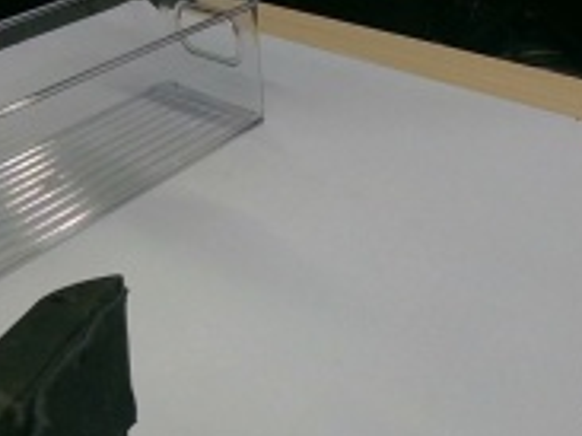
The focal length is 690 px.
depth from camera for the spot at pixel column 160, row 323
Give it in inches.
11.3 inches
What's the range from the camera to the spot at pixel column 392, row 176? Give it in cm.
36.7 centimetres
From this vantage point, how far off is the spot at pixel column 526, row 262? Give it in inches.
12.0 inches
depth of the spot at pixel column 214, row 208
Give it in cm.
35.3 centimetres
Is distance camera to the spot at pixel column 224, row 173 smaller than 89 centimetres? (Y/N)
Y
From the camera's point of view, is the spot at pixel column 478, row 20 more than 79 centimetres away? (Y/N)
Y
